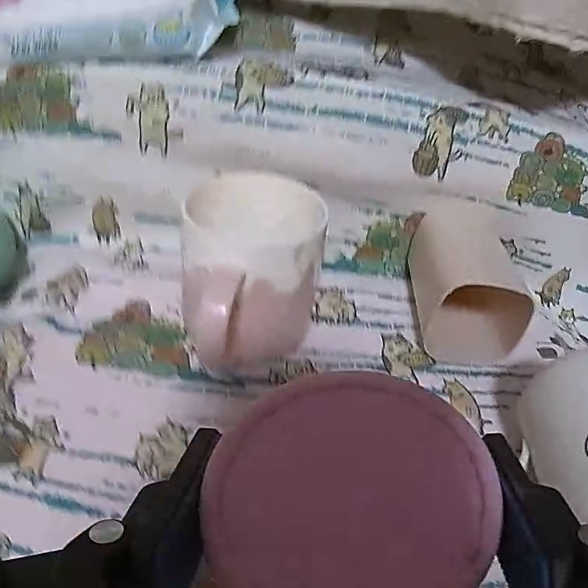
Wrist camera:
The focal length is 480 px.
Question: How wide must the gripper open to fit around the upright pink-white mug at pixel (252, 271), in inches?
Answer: 3.0 in.

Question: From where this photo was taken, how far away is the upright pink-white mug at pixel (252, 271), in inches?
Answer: 9.5 in.

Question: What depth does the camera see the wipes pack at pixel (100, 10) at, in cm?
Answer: 23.7 cm.

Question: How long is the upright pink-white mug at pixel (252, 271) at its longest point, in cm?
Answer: 12.7 cm.

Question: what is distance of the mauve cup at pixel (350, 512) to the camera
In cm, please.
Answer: 8.8 cm.

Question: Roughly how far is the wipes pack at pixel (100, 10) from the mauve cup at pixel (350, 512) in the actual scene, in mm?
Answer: 324 mm.

